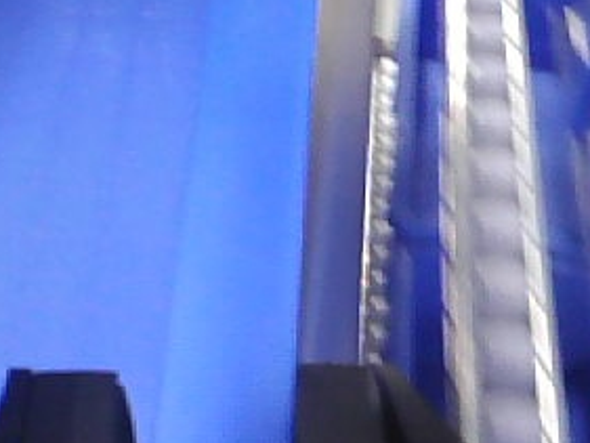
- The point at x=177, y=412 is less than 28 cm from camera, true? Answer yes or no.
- Yes
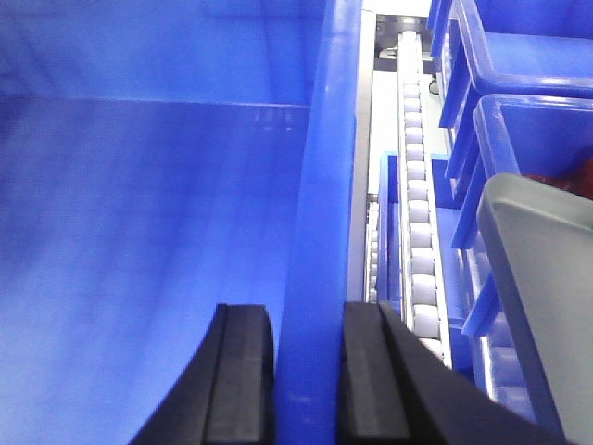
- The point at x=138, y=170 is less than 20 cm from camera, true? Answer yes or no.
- No
